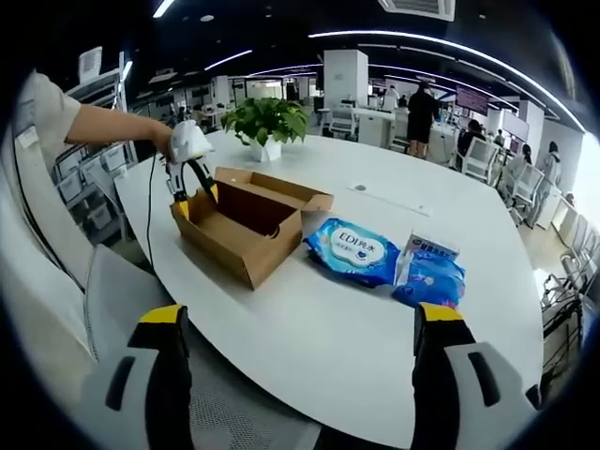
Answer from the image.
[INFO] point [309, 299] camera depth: 31.9 cm
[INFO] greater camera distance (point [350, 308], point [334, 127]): point [334, 127]
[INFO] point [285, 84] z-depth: 511.5 cm
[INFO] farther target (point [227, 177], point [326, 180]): point [326, 180]
